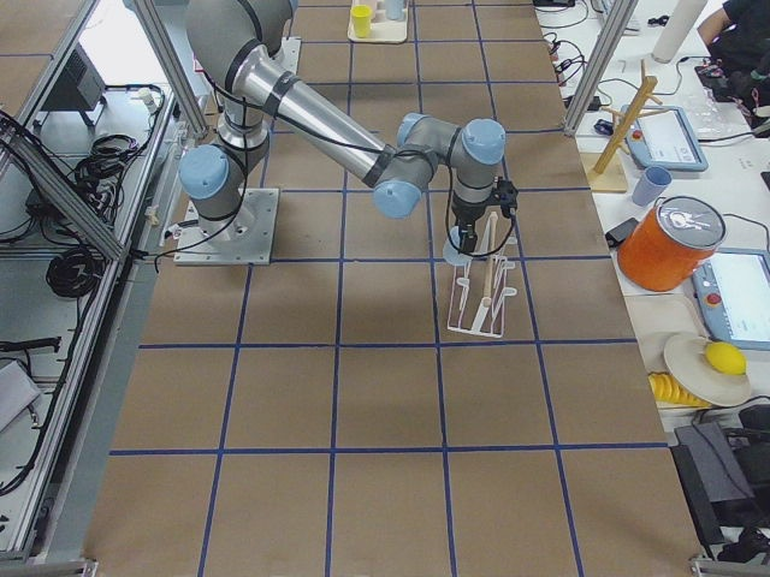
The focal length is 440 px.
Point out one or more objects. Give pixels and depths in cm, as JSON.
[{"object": "wooden mug tree stand", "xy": [608, 164], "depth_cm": 141.9}, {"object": "orange bucket with lid", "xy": [662, 245], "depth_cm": 107.8}, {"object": "yellow coiled toy", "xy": [664, 388], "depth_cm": 104.1}, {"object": "blue cup on desk", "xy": [655, 179], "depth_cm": 130.8}, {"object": "aluminium frame post", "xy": [616, 23], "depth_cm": 110.0}, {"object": "yellow lemon", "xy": [729, 360], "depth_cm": 103.4}]
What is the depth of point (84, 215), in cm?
175.0
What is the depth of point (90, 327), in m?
1.81
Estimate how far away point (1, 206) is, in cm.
209.8
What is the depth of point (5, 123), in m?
1.38
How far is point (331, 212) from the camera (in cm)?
126.0
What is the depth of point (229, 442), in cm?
95.3
